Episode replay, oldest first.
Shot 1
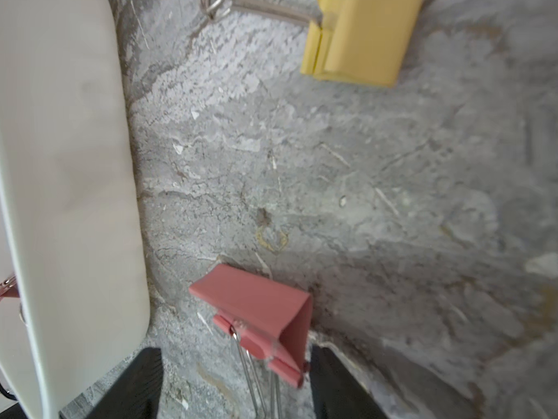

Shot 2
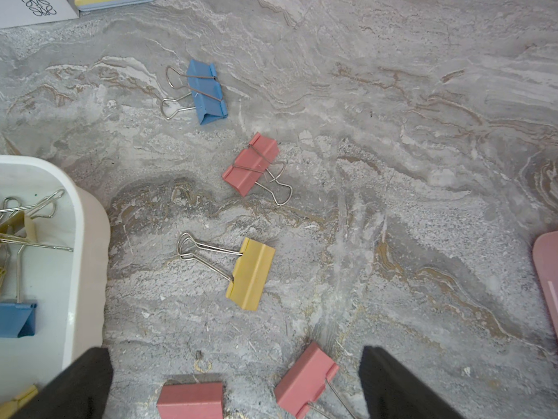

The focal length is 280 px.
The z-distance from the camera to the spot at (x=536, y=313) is 27.1 centimetres.
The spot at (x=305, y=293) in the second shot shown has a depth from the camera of 24.7 centimetres.
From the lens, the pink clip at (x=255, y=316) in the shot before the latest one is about 9.5 centimetres away.
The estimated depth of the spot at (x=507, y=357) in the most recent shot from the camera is 26.3 centimetres.
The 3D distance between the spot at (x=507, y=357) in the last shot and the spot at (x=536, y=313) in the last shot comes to 4.4 centimetres.
